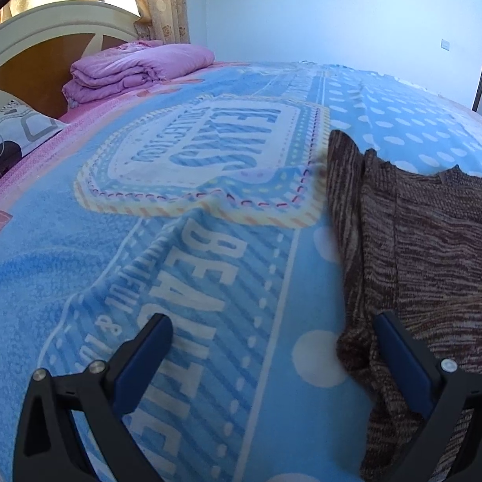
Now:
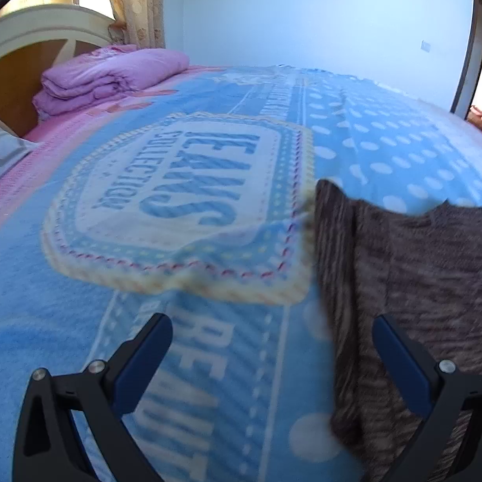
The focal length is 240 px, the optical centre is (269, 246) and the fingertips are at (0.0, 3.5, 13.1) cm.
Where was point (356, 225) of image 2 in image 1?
[365, 168]
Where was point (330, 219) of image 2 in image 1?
[340, 161]
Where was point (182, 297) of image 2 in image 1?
[202, 216]
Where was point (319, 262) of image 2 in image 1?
[329, 194]
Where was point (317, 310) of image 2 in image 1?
[326, 235]
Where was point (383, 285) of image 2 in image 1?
[390, 219]
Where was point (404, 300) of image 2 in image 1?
[412, 234]
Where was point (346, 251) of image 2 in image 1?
[355, 187]
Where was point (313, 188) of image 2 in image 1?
[327, 142]
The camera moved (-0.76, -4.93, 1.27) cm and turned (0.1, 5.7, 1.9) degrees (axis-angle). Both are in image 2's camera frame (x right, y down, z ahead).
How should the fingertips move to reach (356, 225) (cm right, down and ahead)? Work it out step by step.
Same point in image 1: (365, 168)
Lens distortion: too large to triangulate
Depth ~ 17.8 cm
Right of the camera ~ 6.8 cm
Down from the camera ~ -1.7 cm
Offset = (right, down, depth) - fingertips = (6.8, -1.7, 17.8) - (0.0, 3.5, 13.1) = (6.8, -5.2, 4.7) cm
Between the fingers? no
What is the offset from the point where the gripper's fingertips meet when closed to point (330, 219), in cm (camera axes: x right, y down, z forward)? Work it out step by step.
Same point in image 1: (340, 161)
Lens distortion: too large to triangulate
Depth ~ 17.2 cm
Right of the camera = (x - centre x) * depth / focal length = (330 - 269) * 17.2 / 240 = 4.4 cm
Down from the camera = (y - centre y) * depth / focal length = (219 - 246) * 17.2 / 240 = -1.9 cm
Offset = (right, down, depth) - fingertips = (4.4, -1.9, 17.2) - (0.0, 3.5, 13.1) = (4.4, -5.4, 4.1) cm
Between the fingers? no
